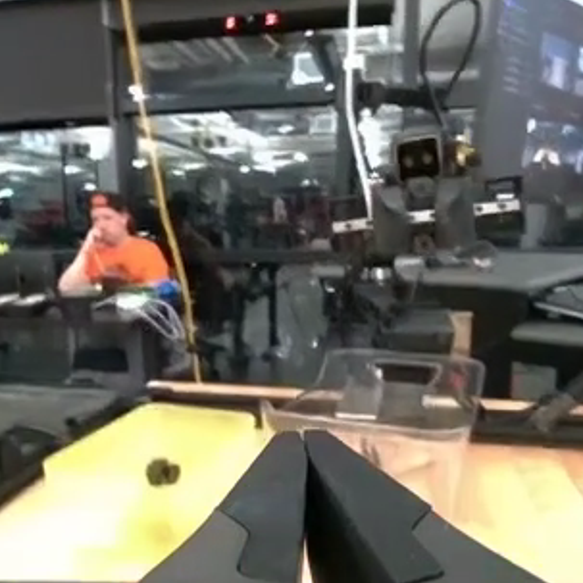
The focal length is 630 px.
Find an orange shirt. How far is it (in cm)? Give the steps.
Pixel: (133, 262)
Edge pixels: (85, 260), (164, 260)
Apparent size = 164 - 85 = 79 px
Real size ~ 37.1 cm
Depth = focal length * real size / apparent size = 630 * 37.1 / 79 = 295.9 cm
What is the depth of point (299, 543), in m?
0.066
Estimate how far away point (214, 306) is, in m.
3.731
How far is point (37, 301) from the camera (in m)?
2.250
